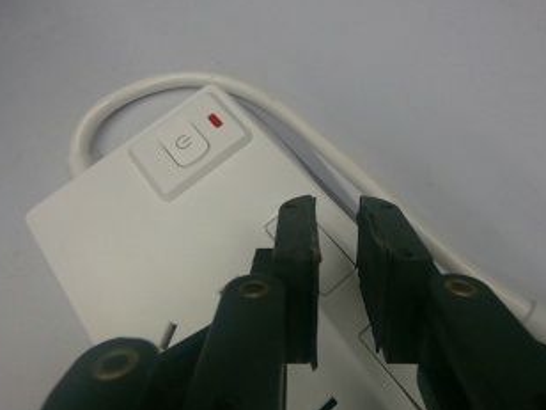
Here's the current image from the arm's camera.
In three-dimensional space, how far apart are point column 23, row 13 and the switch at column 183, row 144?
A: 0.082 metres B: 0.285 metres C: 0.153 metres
C: 0.153 metres
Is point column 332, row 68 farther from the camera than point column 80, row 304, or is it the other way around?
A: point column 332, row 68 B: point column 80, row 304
A: point column 332, row 68
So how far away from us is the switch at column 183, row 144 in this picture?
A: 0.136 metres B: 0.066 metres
A: 0.136 metres
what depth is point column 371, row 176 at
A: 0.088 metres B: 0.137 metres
B: 0.137 metres
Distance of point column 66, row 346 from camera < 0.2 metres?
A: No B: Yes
B: Yes
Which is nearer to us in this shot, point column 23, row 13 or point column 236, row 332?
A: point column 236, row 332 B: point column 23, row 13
A: point column 236, row 332
